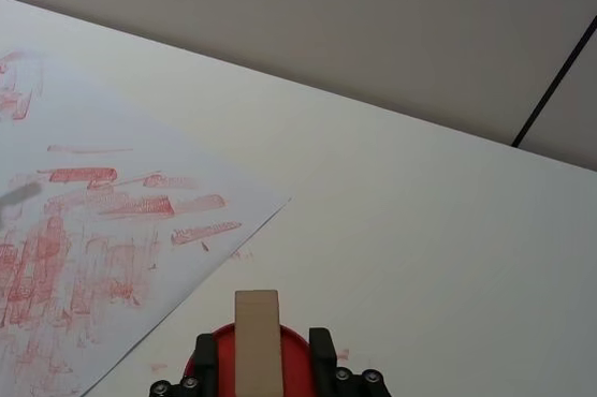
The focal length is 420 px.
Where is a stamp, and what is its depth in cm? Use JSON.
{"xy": [259, 356], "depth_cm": 15.3}
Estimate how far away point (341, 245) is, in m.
0.251
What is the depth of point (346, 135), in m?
0.312
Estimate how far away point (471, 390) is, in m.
0.202
